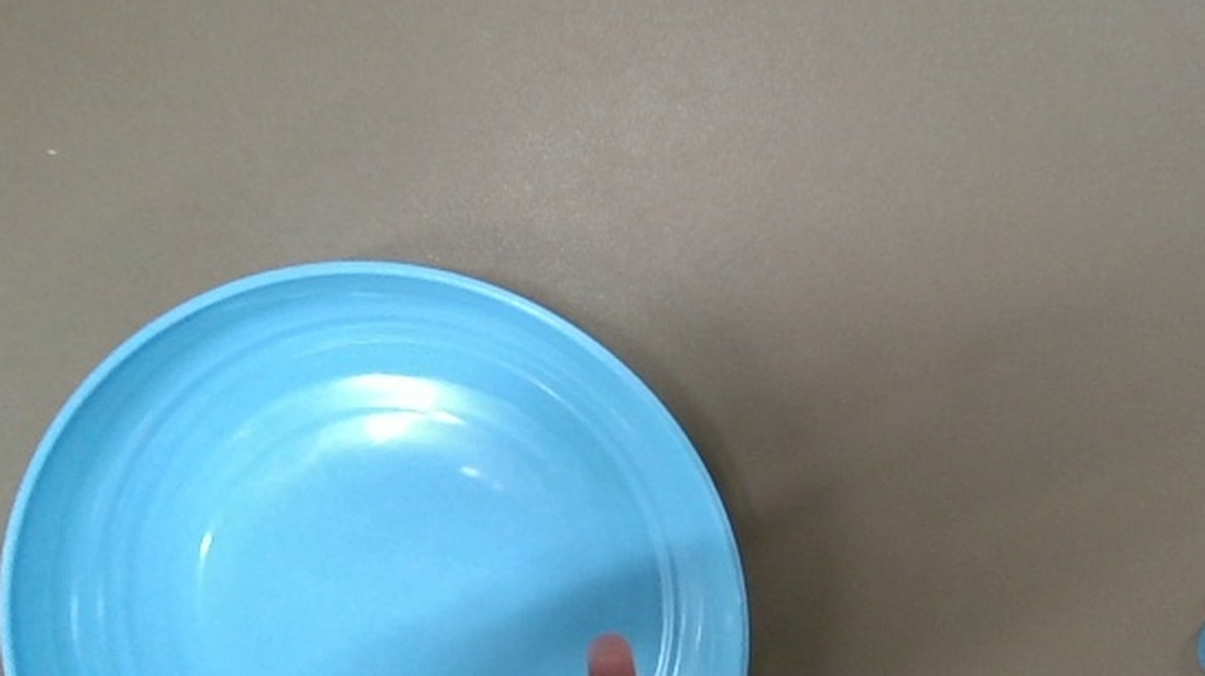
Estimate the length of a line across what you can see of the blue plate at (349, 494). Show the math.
Real size ≈ 18.7 cm
Edge pixels: (2, 573), (712, 486)
Size in the image = √((712 - 2)² + (573 - 486)²) = 715 px
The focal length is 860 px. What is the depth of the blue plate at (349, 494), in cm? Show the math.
Distance = focal length × real size / size in the image = 860 × 18.7 / 715 = 22.5 cm
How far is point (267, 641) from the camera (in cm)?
24.4
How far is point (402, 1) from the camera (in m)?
0.228
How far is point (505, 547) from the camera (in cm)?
24.1
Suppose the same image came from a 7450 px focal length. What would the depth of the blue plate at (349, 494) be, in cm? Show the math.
Distance = focal length × real size / size in the image = 7450 × 18.7 / 715 = 194.8 cm
